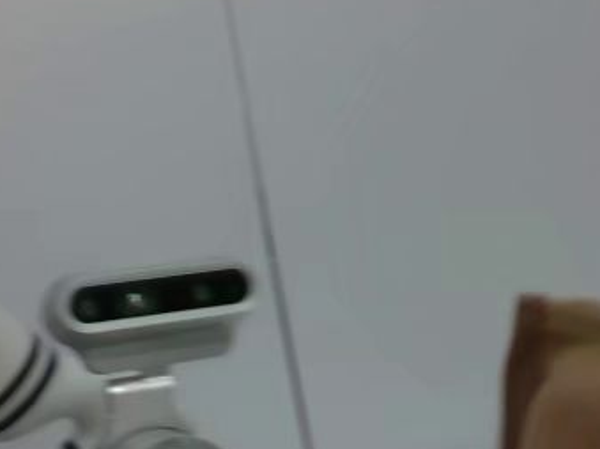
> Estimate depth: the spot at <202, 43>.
86.5 centimetres.
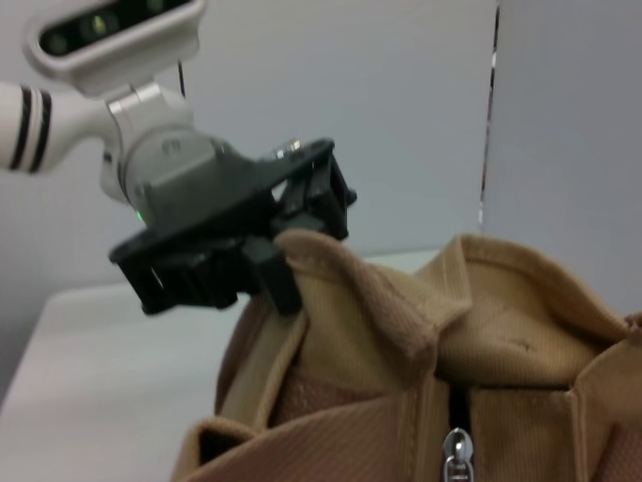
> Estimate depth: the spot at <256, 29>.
71.6 centimetres.
